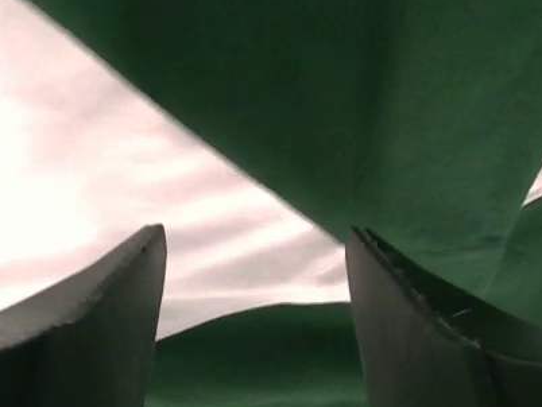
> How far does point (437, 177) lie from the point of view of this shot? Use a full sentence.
Point (437, 177) lies at roughly 20 centimeters from the camera.
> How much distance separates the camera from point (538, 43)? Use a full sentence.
The camera's distance to point (538, 43) comes out to 17 centimeters.
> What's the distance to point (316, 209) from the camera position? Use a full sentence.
The z-distance from the camera to point (316, 209) is 22 centimeters.
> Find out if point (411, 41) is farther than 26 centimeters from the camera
Nope.
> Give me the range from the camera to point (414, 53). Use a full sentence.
From the viewpoint of this photo, point (414, 53) is 17 centimeters away.
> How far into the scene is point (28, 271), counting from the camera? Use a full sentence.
From where the picture was taken, point (28, 271) is about 25 centimeters away.
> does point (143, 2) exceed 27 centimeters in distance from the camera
Nope.
